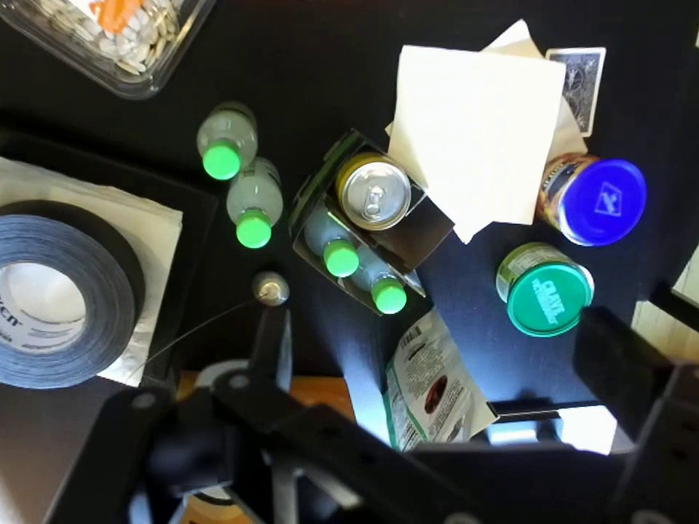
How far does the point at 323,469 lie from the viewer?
8.3 centimetres

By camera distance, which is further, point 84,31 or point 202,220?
point 202,220

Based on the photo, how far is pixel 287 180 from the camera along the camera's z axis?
0.552m

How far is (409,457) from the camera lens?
8.7 cm

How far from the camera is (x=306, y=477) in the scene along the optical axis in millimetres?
90

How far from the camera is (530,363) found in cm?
69.2

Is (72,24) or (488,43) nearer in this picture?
(72,24)

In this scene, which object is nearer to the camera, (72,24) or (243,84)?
(72,24)

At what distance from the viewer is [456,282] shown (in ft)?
2.060

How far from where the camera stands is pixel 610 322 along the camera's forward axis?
0.477 ft

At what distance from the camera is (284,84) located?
515 mm

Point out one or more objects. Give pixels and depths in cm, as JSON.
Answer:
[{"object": "yellow can", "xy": [376, 195], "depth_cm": 42.1}, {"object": "pouch", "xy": [438, 386], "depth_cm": 52.4}]

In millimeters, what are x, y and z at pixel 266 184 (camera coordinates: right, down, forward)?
(-71, -66, 455)

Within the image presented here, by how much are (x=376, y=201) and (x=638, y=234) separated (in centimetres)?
38.5

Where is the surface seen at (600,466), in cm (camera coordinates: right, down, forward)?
(4.3, 3.5, 9.2)

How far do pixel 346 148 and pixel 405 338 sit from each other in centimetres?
26.0

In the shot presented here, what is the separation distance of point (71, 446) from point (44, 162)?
364mm
